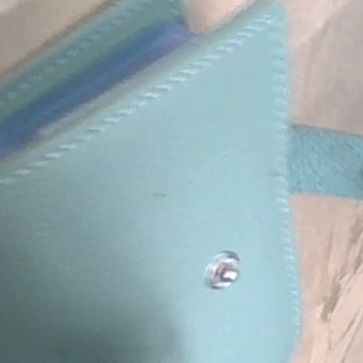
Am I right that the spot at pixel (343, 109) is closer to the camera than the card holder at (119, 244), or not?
no

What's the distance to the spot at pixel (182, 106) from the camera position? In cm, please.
13 centimetres

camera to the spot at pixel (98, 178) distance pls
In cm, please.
12 centimetres

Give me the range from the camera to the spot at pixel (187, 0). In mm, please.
165 millimetres

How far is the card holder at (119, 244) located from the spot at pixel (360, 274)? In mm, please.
197 millimetres

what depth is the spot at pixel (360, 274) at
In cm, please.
31 centimetres

